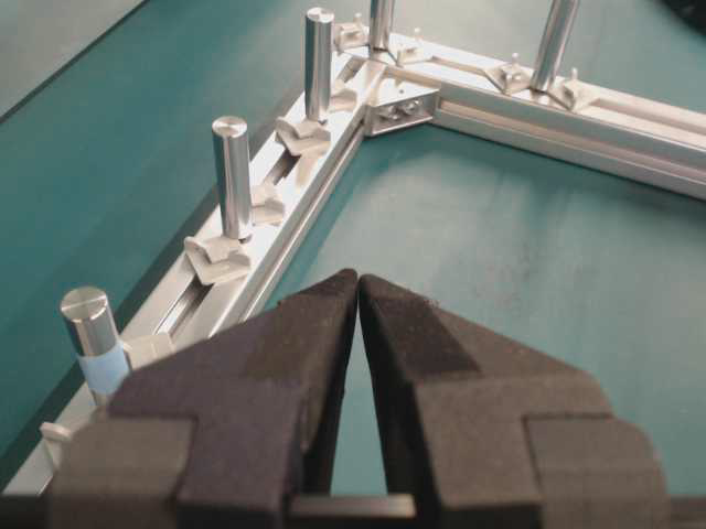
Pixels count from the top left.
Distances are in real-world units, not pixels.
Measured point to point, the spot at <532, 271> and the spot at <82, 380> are 19.3 centimeters apart.
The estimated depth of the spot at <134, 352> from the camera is 23.1 centimeters.
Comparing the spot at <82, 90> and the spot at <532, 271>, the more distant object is the spot at <82, 90>.
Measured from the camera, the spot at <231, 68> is 40.9 centimeters away.
